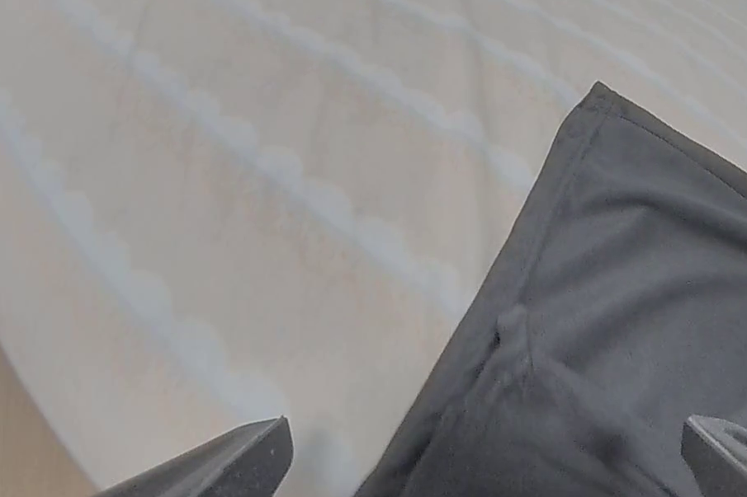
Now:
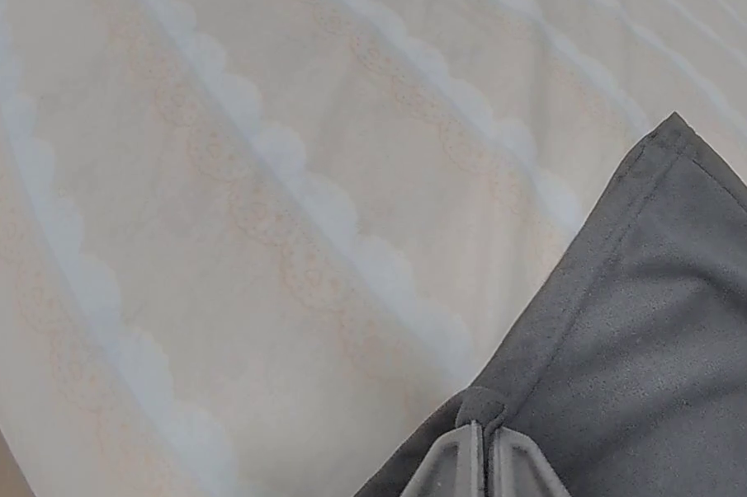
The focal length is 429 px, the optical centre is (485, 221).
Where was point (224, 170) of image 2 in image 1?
[238, 187]
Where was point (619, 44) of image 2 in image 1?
[541, 37]
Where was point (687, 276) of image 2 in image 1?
[633, 205]
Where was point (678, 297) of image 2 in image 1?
[627, 223]
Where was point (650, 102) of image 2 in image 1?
[575, 78]
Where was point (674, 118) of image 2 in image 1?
[598, 86]
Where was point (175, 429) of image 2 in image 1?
[233, 393]
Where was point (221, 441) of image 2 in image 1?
[273, 394]
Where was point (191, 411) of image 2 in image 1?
[245, 375]
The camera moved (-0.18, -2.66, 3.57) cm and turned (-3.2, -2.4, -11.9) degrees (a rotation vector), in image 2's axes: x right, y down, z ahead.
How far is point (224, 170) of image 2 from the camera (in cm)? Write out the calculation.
In image 1: (238, 187)
Lens distortion: too large to triangulate
Estimated depth ≈ 13.3 cm
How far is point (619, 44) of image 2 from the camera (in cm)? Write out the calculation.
In image 1: (541, 37)
Lens distortion: too large to triangulate
Estimated depth ≈ 23.9 cm
